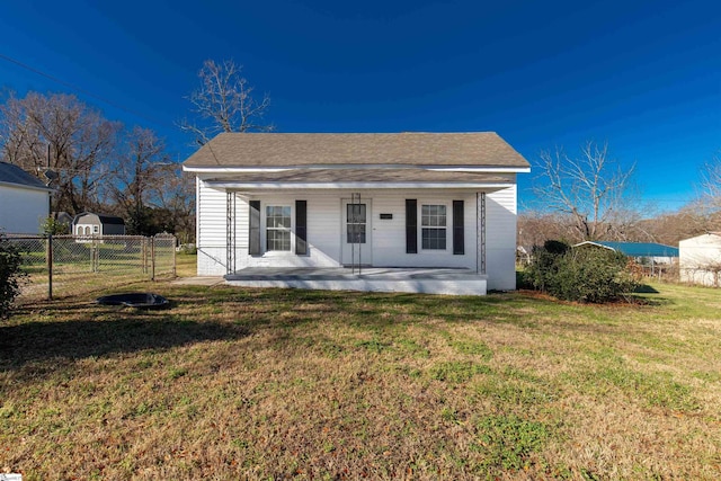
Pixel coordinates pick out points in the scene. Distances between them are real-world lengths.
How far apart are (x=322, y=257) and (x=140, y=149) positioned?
3508 cm

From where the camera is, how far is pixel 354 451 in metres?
2.21

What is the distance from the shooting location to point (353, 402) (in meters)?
2.84

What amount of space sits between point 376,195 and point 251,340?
6503 mm

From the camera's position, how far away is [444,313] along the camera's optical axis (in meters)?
6.16

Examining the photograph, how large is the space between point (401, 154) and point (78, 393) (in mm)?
10002

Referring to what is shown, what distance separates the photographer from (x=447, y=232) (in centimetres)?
984

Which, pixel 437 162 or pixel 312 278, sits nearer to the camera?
pixel 312 278

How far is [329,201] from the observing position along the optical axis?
9891mm

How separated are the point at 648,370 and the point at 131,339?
21.6 feet

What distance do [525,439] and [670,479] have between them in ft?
2.74

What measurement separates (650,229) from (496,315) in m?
30.5

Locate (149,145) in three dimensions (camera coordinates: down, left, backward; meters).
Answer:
(-10.54, 23.52, -34.31)

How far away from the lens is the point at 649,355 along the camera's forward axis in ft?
13.6

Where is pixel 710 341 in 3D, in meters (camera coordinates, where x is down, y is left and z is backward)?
(1.58, -5.44, -4.80)

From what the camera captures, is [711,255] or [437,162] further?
[711,255]

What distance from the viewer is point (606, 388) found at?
3.18m

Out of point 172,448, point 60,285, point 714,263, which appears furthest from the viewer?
point 714,263

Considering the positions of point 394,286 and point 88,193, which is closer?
point 394,286

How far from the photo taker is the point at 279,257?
9922mm

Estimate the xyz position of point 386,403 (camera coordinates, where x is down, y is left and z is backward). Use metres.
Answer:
(1.50, -0.24, -2.83)

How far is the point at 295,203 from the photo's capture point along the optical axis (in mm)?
9852

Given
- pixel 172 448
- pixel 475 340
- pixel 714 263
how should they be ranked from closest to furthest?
1. pixel 172 448
2. pixel 475 340
3. pixel 714 263
